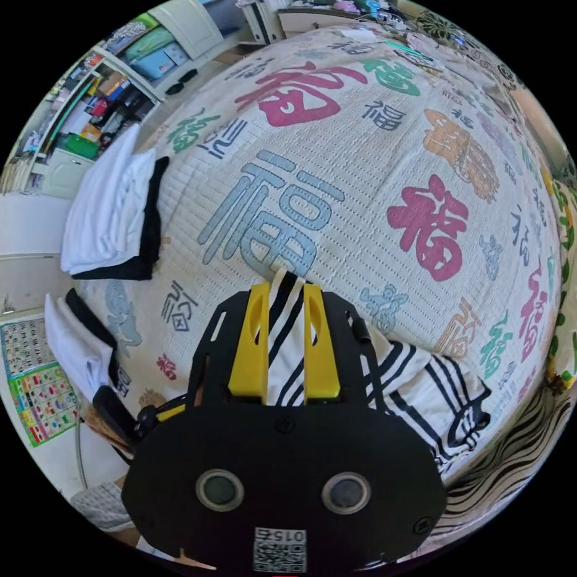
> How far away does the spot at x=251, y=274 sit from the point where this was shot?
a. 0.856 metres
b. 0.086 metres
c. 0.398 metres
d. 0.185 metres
d.
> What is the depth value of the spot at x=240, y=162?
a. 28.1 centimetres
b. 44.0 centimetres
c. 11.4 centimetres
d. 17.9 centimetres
d.
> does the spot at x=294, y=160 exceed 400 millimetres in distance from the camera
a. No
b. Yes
a.
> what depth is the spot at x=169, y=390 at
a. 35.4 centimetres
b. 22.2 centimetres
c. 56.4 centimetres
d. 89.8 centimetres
b.
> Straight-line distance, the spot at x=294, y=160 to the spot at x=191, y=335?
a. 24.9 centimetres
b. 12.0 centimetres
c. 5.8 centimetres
a.
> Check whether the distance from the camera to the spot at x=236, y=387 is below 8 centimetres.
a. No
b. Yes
b.
